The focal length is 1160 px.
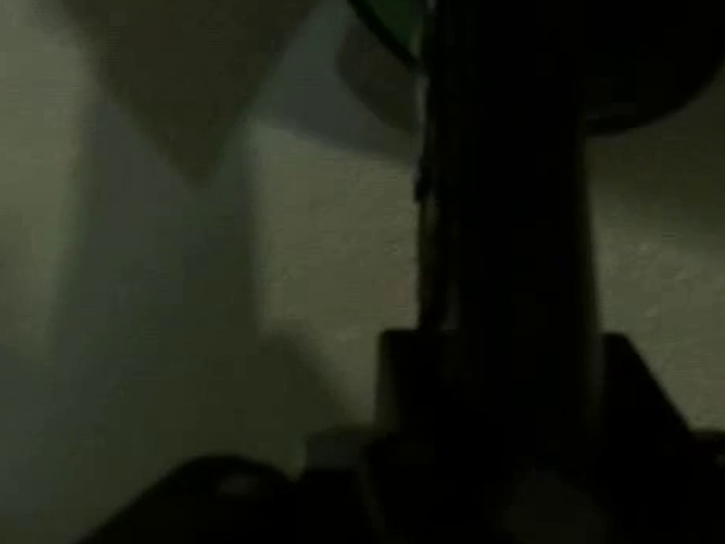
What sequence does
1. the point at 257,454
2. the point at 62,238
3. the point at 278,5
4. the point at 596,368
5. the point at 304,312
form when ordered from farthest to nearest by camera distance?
the point at 278,5 > the point at 62,238 > the point at 304,312 > the point at 257,454 > the point at 596,368

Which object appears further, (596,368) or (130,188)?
(130,188)

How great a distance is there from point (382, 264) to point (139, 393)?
0.211 ft

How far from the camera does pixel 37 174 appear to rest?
32.6cm

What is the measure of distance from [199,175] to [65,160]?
0.147 feet

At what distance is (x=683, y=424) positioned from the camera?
0.471 ft

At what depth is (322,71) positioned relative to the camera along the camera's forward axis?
330mm

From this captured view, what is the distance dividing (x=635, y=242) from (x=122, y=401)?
0.12m

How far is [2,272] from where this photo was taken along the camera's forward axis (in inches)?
11.83

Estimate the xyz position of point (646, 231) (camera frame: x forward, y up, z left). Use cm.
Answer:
(26.5, 0.9, -6.4)

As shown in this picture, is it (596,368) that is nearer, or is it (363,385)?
(596,368)

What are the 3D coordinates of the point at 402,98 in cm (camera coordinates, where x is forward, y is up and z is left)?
(31.3, 4.7, -1.0)

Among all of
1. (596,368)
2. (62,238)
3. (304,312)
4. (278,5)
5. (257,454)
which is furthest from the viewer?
(278,5)

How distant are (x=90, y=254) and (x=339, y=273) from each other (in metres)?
0.07

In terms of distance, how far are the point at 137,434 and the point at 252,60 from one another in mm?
132

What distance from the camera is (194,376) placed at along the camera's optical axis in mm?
263

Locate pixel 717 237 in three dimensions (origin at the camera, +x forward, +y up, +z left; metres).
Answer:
(0.260, 0.008, -0.078)

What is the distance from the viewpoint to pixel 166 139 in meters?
0.32

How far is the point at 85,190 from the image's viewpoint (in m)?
0.32

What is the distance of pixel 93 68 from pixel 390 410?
24.2 cm

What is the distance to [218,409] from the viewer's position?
10.02 inches

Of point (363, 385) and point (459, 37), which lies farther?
point (363, 385)

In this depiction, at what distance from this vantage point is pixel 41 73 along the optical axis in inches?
14.18
